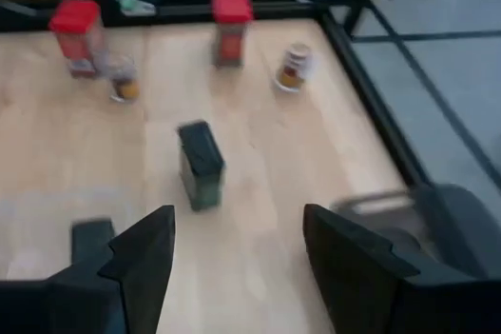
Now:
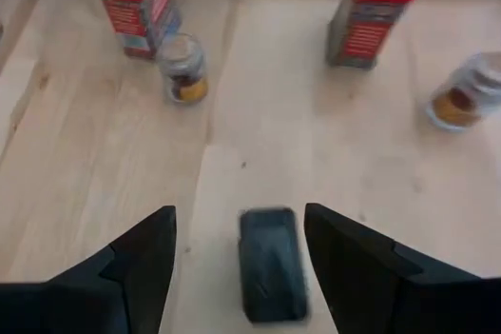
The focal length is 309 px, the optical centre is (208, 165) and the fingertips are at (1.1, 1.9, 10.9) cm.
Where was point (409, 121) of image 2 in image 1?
[268, 90]
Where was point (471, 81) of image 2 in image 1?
[290, 59]
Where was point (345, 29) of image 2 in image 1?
[219, 42]
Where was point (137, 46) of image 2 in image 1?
[83, 68]
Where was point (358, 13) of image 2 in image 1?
[224, 31]
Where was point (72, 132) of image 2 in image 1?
[40, 133]
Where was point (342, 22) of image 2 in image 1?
[217, 38]
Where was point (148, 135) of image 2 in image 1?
[102, 124]
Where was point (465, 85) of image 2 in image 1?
[289, 62]
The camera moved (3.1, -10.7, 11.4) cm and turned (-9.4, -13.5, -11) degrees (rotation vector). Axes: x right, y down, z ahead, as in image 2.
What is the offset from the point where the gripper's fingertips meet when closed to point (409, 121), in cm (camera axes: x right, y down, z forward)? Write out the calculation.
Same point in image 1: (268, 90)
Lens distortion: small
Corrected for the turn = (268, 90) rotated by (9.4, 13.5, 11) degrees = (375, 47)
Parallax in y = 47 - 121 = -74 px
Pixels from centre = 47 - 165 = -118 px
Depth = (focal length * move down - pixels from centre * move ahead) / parallax = (309 * (-10.7) - (-118) * 11.4) / (-74) = (-3306.3 - (-1345.2)) / (-74) = -1961.1 / (-74) = 26.5 cm
Right of the camera ≈ 17.4 cm
Down from the camera ≈ -3.9 cm
From the fingertips = (right, down, depth) - fingertips = (17.4, -3.9, 26.5) - (1.1, 1.9, 10.9) = (16.3, -5.8, 15.6) cm
Between the fingers? no
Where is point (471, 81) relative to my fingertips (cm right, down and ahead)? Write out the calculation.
Same point in image 1: (290, 59)
Lens distortion: small
Corrected for the turn = (290, 59) rotated by (9.4, 13.5, 11) degrees = (413, 12)
Parallax in y = 12 - 81 = -69 px
Pixels from centre = 12 - 165 = -153 px
Depth = (focal length * move down - pixels from centre * move ahead) / parallax = (309 * (-10.7) - (-153) * 11.4) / (-69) = (-3306.3 - (-1744.2)) / (-69) = -1562.1 / (-69) = 22.6 cm
Right of the camera ≈ 19.5 cm
Down from the camera ≈ -6.2 cm
From the fingertips = (right, down, depth) - fingertips = (19.5, -6.2, 22.6) - (1.1, 1.9, 10.9) = (18.4, -8.1, 11.7) cm
Between the fingers? no
